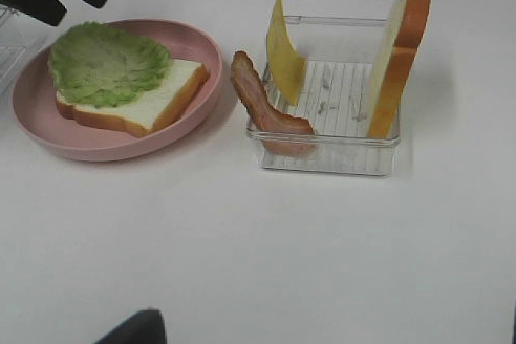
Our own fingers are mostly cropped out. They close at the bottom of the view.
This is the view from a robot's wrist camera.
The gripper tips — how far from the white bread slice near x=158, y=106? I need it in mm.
The gap between the jaw tips and the white bread slice near x=158, y=106 is about 439 mm.
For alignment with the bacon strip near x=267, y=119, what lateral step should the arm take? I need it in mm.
The lateral move that lines the hand up with the bacon strip near x=267, y=119 is 49 mm left.
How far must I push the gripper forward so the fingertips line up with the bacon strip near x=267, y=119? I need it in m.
The approach depth from the fingertips to the bacon strip near x=267, y=119 is about 0.355 m.
